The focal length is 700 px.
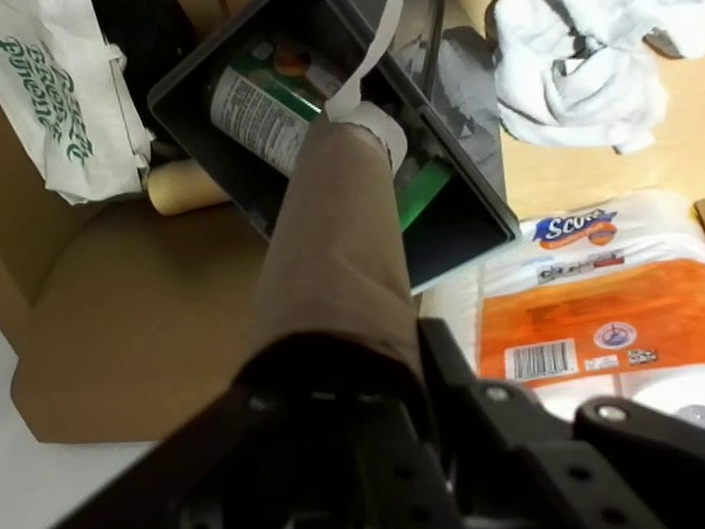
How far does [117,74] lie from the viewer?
3.400 feet

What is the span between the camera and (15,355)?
1.276 meters

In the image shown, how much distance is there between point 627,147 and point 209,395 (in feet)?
1.984

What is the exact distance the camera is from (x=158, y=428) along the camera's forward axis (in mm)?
1035

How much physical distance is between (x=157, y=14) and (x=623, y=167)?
2.232 feet

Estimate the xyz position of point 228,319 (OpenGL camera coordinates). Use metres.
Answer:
(-0.180, -0.079, -0.998)

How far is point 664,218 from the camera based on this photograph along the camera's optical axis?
76.6cm

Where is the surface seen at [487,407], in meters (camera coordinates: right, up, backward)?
(0.024, -0.026, -0.129)

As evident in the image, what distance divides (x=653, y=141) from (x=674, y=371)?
28.5cm

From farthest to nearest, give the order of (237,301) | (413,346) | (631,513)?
1. (237,301)
2. (413,346)
3. (631,513)

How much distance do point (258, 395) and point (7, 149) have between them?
4.070 feet

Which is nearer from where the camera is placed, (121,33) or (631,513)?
(631,513)

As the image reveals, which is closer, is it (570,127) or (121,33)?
(570,127)

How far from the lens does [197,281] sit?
1077 mm

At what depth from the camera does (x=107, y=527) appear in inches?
3.48

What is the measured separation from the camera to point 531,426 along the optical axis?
12.1cm

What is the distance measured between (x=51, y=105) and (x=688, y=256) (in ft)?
3.259

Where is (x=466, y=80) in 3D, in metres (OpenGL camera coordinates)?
(0.088, 0.145, -0.572)

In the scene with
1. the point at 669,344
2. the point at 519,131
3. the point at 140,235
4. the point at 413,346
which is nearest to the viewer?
the point at 413,346

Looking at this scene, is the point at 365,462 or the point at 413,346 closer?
the point at 365,462

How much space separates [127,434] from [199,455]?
104.2cm

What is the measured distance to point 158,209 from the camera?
1.204m

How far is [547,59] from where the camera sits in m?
0.706
